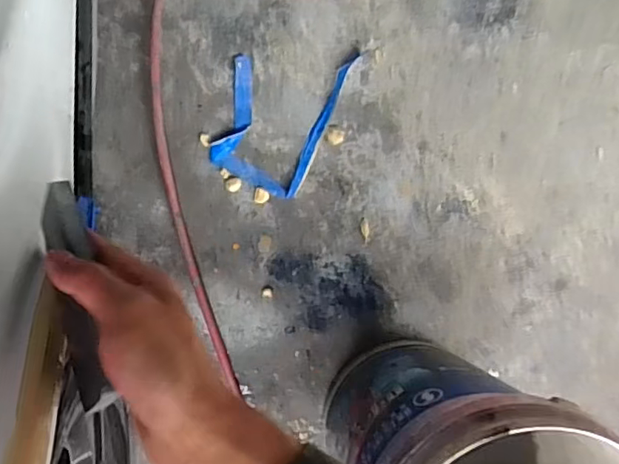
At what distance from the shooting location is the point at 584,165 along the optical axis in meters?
0.94

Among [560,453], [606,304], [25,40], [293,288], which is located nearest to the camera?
[25,40]

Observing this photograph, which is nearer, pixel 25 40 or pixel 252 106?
pixel 25 40

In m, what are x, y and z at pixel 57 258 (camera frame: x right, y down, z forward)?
(-0.127, 0.013, 0.269)

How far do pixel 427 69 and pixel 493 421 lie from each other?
528 mm

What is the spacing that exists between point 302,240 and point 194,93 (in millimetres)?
278

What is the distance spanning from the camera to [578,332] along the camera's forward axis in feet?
3.17

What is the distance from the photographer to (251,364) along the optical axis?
2.864ft

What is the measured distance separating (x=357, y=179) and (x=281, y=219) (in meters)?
0.13

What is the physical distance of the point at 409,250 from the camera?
909 mm

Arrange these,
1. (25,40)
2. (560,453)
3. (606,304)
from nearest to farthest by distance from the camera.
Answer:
1. (25,40)
2. (560,453)
3. (606,304)

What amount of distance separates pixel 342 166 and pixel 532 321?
15.21 inches

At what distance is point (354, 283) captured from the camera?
0.90 m

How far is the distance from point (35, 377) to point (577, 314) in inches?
34.76

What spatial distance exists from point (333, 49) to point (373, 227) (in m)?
0.28

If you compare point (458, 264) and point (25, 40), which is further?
point (458, 264)

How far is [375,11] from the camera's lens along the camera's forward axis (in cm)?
86.9

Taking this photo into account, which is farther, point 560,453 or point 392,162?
point 392,162

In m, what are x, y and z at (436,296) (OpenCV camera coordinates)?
(0.193, 0.100, 0.920)

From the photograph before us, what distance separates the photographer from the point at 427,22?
88.4 cm

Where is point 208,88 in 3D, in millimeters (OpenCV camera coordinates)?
(-152, -217, 837)

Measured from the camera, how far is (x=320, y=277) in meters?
0.89

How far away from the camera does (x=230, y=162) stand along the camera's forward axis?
2.765ft
